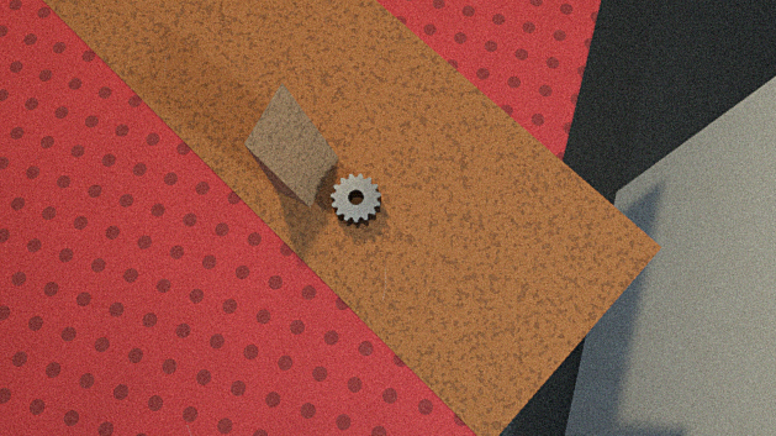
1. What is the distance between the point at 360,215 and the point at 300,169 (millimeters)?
About 61 mm
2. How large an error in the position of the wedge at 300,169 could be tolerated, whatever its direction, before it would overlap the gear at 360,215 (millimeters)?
About 15 mm
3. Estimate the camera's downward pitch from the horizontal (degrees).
About 76°
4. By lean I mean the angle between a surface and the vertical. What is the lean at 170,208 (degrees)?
About 90°
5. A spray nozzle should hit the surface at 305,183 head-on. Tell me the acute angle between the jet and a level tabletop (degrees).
About 17°
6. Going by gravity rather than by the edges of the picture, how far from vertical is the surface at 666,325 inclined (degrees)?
About 0°
